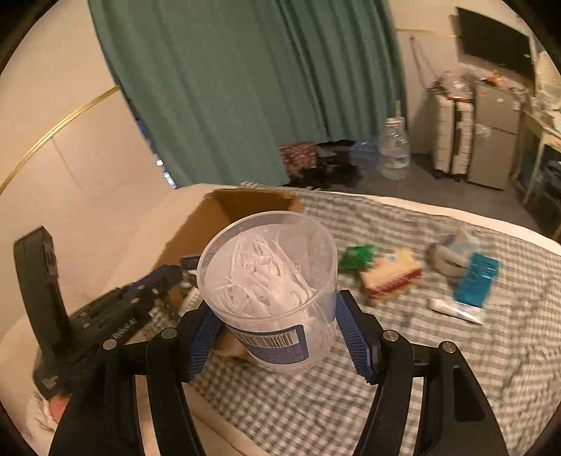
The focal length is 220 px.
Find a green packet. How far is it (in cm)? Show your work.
Pixel: (359, 256)
Opposite edges: (355, 245), (358, 271)
Span in pixels = sqrt((358 - 355)^2 + (271 - 245)^2) = 26 px
True span: about 4.7 cm
Distance from the camera = focal length * true span / span in pixels = 220 * 4.7 / 26 = 39.8 cm
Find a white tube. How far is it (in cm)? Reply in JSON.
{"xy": [452, 310], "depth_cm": 26.4}
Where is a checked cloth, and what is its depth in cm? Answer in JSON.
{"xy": [441, 329], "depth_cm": 26.1}
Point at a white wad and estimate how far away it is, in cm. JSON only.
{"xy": [452, 256], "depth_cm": 30.0}
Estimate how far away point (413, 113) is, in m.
1.360
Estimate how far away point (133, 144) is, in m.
0.658
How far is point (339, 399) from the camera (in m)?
0.252
